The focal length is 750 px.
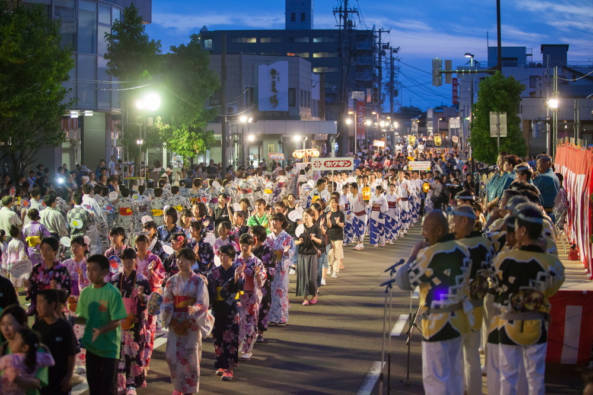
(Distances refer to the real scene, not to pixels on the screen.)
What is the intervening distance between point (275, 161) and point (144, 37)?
46.0 feet

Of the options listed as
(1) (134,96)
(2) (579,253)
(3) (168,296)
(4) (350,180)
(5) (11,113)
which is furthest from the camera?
(1) (134,96)

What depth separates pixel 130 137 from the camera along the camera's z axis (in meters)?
30.0

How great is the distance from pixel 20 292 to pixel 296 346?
664 centimetres

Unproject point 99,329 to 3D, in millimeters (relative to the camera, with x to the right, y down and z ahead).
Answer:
(-1748, 1176, 6645)

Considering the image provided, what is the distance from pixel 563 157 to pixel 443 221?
16.4 metres

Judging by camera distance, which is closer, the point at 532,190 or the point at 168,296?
the point at 168,296

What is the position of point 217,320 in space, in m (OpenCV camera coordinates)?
(-0.92, 1.45, 8.79)

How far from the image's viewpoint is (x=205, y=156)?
4966cm

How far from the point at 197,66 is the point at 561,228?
2296 cm

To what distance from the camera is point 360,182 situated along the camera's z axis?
73.7 feet

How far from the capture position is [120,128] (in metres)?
30.7

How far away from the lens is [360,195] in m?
21.4

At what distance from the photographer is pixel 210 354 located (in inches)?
392

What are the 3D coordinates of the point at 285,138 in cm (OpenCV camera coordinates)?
(-82, -446, 5616)

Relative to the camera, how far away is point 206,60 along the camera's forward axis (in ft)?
125

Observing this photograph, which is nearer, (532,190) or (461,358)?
(461,358)

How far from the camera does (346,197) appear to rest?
20.4 metres

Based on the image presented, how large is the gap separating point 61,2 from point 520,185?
83.7 feet

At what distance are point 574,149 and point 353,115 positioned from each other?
2433 inches

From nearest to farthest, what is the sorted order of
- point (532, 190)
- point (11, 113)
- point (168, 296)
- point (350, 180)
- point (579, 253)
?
point (168, 296) → point (532, 190) → point (579, 253) → point (11, 113) → point (350, 180)

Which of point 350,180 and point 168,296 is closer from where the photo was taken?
point 168,296

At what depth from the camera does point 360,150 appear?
72000 mm
